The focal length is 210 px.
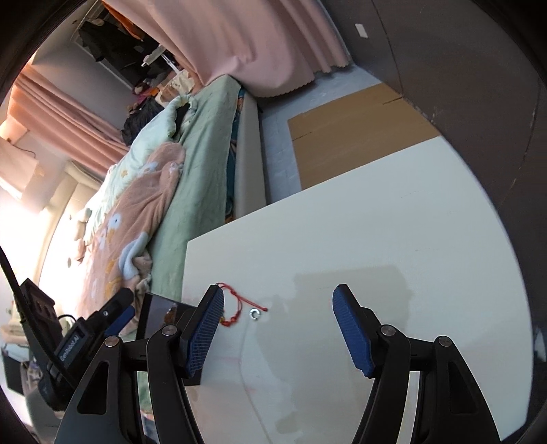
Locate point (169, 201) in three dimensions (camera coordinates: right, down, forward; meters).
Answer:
(-0.277, -0.088, 0.493)

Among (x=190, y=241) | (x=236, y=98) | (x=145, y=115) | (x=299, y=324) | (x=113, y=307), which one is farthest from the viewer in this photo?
(x=145, y=115)

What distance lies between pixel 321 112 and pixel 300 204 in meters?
1.043

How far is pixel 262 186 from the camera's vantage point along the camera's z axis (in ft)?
2.693

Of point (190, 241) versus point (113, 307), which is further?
point (190, 241)

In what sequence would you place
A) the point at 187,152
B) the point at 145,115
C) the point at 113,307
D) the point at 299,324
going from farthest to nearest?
the point at 145,115 > the point at 187,152 > the point at 299,324 > the point at 113,307

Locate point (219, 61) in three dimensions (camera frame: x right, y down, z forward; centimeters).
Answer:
(-37.8, -116.1, 101.1)

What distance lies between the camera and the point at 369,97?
0.899 metres

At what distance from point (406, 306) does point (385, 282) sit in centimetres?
3.1

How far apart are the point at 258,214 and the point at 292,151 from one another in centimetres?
83.3

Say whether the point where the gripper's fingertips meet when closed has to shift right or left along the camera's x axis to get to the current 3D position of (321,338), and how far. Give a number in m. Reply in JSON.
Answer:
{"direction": "right", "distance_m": 0.042}

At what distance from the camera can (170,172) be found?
1.764 feet

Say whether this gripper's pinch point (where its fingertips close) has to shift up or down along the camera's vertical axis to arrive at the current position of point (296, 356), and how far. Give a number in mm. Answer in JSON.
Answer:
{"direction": "down", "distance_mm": 86}

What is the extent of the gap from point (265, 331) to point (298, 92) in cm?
158.5

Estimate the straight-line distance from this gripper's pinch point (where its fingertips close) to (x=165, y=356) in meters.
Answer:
0.082

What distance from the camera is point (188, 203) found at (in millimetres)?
449

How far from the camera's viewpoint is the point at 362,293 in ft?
0.597

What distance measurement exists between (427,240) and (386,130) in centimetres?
83.1

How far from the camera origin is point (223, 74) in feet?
3.325

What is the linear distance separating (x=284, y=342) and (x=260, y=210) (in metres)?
0.180

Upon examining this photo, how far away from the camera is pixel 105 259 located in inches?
17.55

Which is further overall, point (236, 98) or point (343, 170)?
point (236, 98)

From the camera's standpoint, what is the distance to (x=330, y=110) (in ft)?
3.321

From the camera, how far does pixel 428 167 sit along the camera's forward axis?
18.5cm

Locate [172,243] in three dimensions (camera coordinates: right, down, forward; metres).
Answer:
(-0.217, 0.017, 0.402)

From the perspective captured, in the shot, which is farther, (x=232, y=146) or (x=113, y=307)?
(x=232, y=146)

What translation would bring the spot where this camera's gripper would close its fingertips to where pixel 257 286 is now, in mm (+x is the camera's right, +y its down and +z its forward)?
(-24, 26, 119)
